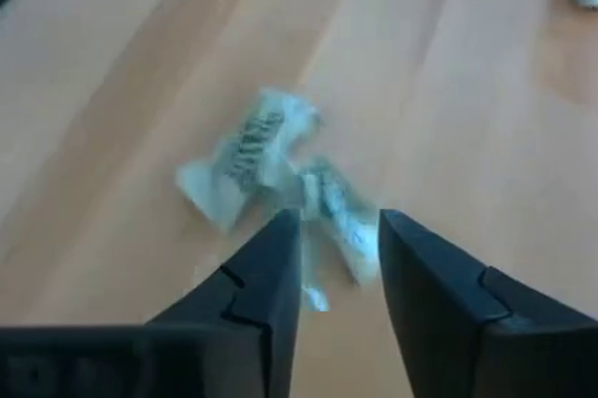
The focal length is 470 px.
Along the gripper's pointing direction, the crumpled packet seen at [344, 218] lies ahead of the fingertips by 1.4 inches.
